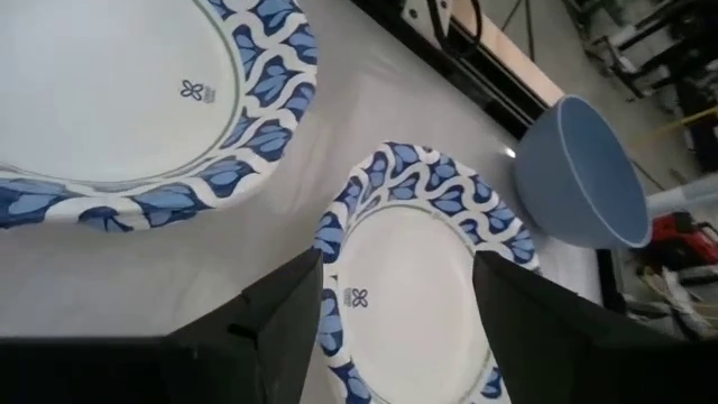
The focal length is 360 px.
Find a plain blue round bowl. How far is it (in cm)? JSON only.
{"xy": [581, 196], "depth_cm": 28.2}
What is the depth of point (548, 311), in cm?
6.8
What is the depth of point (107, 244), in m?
0.16
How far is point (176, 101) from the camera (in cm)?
18.8
